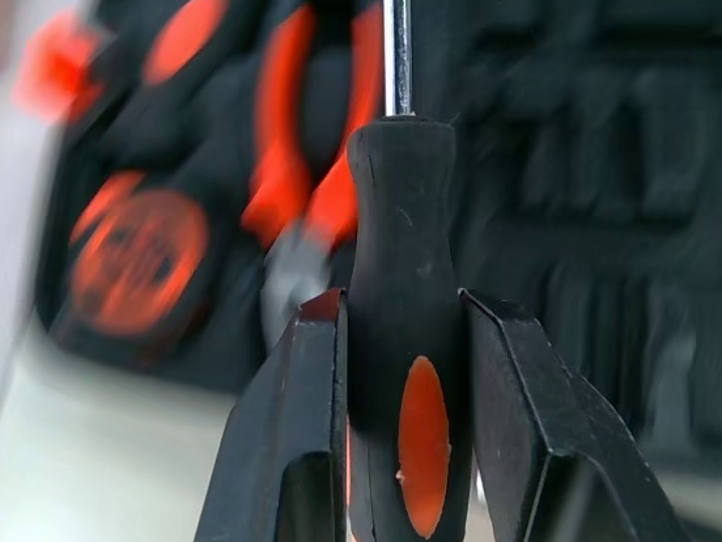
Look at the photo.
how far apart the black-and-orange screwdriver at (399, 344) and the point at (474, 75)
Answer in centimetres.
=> 13.3
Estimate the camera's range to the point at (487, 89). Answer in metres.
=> 0.185
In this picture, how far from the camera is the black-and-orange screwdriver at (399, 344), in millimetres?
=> 88
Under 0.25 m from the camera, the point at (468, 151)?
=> Yes.
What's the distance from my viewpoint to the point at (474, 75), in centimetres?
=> 18.6
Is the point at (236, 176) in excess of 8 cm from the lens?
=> Yes.
